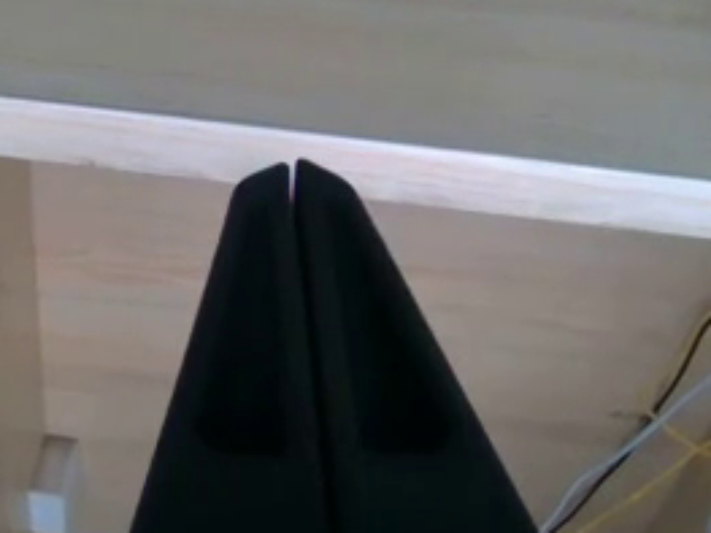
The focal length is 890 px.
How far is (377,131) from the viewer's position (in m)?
0.239

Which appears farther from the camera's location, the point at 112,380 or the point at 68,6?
the point at 112,380

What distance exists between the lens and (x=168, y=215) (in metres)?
0.765

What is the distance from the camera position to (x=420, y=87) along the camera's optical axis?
0.261m

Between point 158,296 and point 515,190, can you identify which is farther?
point 158,296

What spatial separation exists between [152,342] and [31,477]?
0.186 meters

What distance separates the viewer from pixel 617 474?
3.390ft

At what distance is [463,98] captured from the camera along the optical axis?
261 mm

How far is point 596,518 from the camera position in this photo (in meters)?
1.081

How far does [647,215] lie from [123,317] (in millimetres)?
654

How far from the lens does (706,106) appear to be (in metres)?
0.280

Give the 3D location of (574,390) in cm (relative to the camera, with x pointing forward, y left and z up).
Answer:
(96.3, -21.8, -12.9)

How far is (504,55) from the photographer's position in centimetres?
28.4

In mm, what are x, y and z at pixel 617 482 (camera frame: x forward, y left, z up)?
(1045, -281, -239)

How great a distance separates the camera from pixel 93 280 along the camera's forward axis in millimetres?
798

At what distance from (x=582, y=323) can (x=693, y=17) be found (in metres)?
0.595

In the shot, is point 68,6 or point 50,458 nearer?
point 68,6

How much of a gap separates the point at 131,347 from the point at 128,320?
0.122 feet

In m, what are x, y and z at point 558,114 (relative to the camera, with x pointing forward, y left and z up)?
(0.261, -0.056, 0.043)

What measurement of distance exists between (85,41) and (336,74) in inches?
2.93

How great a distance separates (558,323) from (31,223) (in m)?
0.508
